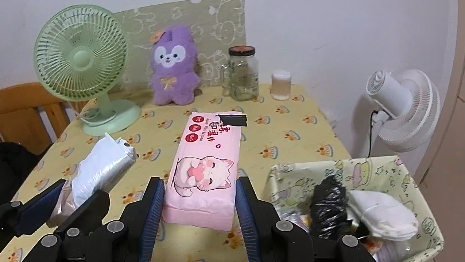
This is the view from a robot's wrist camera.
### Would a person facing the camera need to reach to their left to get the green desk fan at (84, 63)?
no

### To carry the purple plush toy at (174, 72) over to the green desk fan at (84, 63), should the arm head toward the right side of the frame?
no

